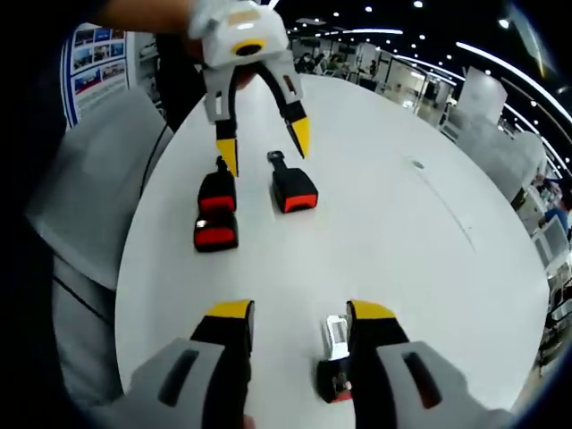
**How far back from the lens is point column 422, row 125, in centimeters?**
72.3 centimeters

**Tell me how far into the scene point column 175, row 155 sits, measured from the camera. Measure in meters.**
0.335 meters

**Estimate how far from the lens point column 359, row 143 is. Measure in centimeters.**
42.0 centimeters

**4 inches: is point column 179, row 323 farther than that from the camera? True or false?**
true

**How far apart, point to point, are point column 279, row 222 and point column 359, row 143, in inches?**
12.6 inches

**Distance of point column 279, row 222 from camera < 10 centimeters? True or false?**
false

